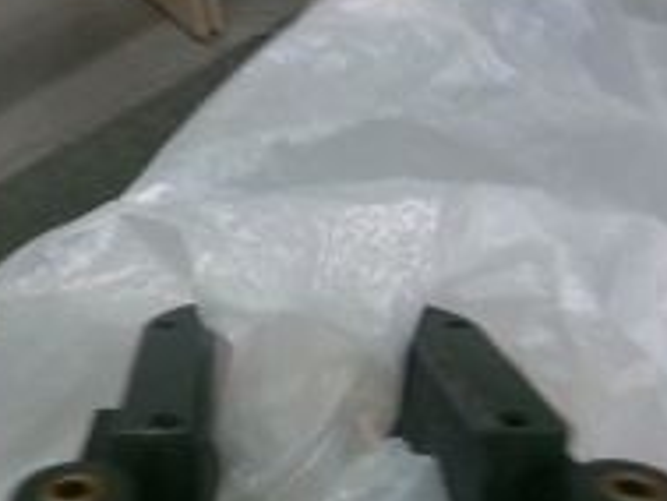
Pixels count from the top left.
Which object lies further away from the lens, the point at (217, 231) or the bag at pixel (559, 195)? The bag at pixel (559, 195) sits farther back.
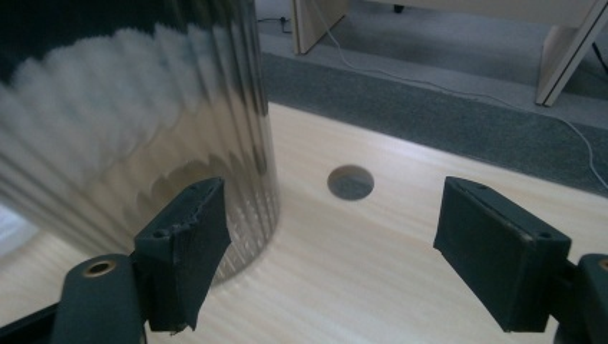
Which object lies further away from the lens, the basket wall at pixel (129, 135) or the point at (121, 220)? The point at (121, 220) sits farther back.
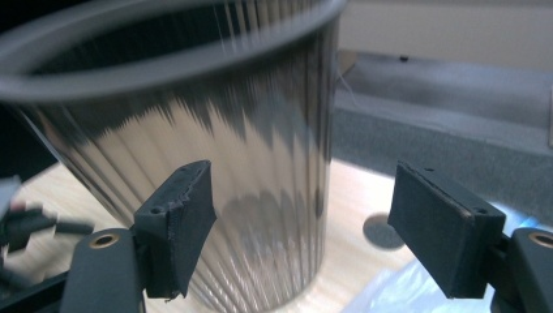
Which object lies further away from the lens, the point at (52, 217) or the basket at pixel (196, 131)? The point at (52, 217) sits farther back.
